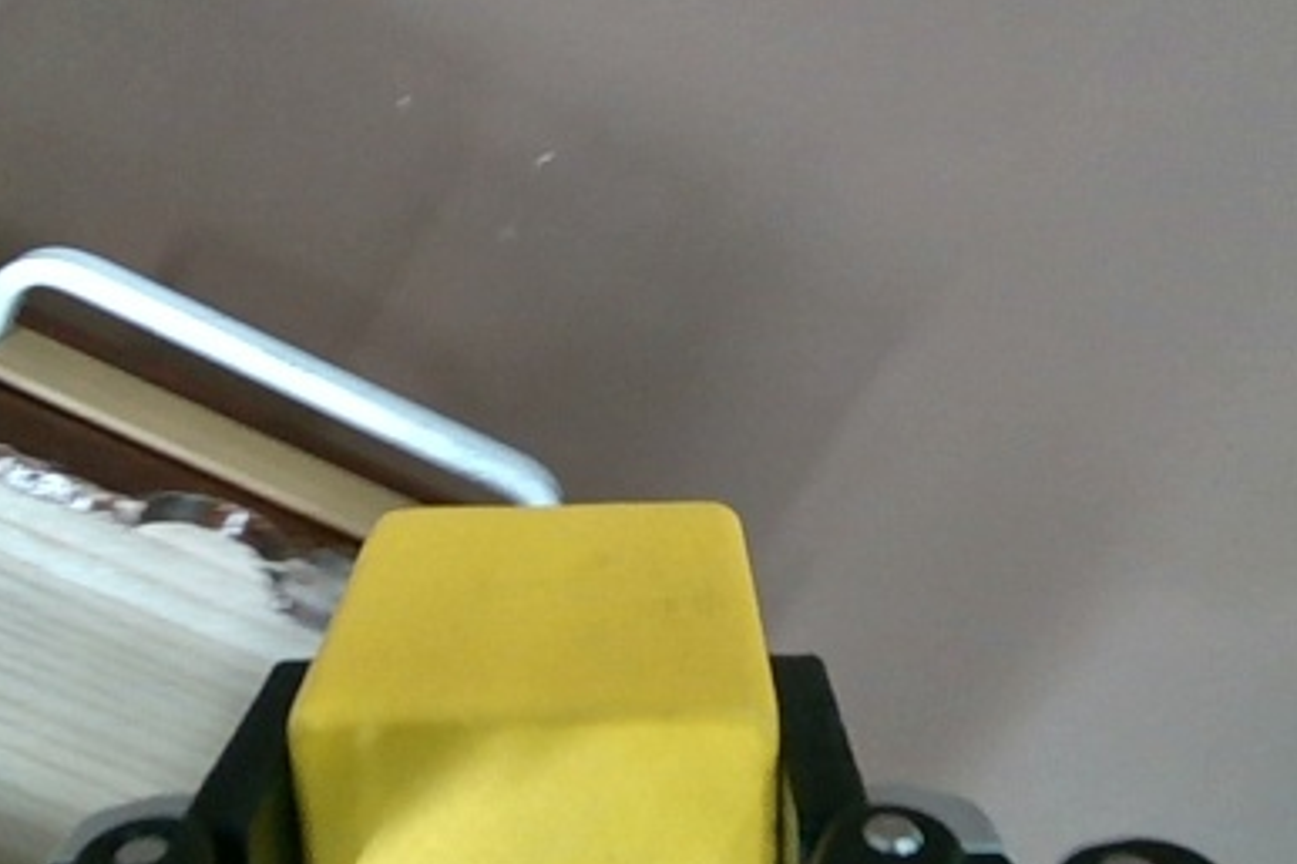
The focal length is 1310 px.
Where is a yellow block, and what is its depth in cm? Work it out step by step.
Position in the image: (532, 727)
Edge pixels: (297, 776), (774, 776)
Size in pixels = 774 - 297 = 477 px
True size ≈ 4.6 cm
Depth = focal length × true size / size in pixels = 1310 × 4.6 / 477 = 12.6 cm
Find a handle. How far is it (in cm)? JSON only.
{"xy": [270, 361], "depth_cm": 34.1}
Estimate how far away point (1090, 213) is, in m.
0.50
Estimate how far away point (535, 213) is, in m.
0.49
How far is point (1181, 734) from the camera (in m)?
0.58
